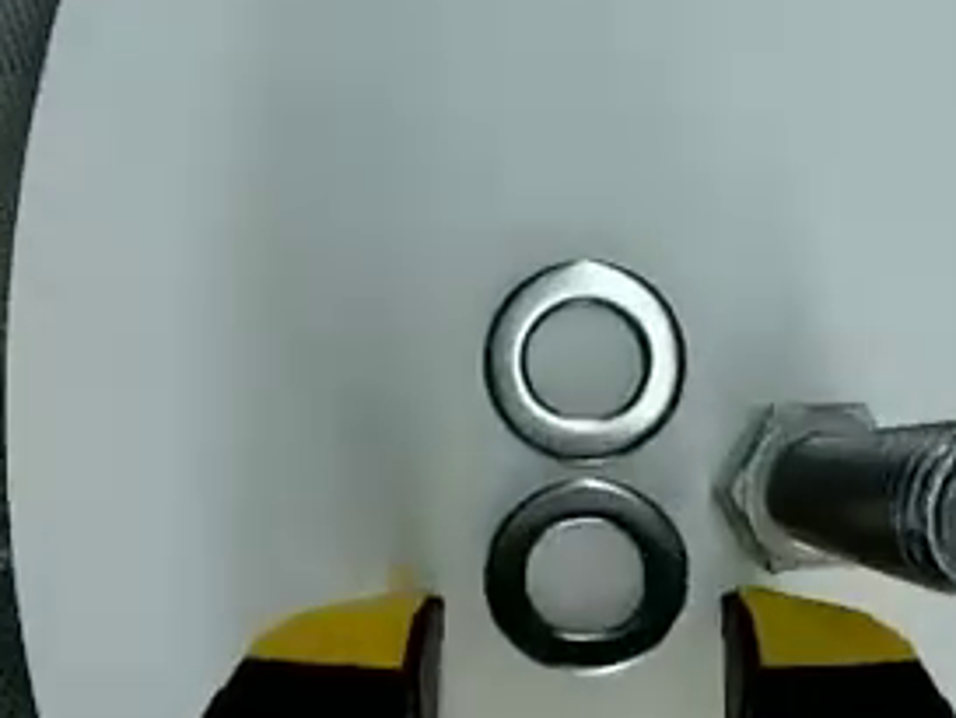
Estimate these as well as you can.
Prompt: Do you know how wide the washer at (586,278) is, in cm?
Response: About 3.6 cm.

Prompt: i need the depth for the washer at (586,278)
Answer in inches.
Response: It's about 5.5 in away.

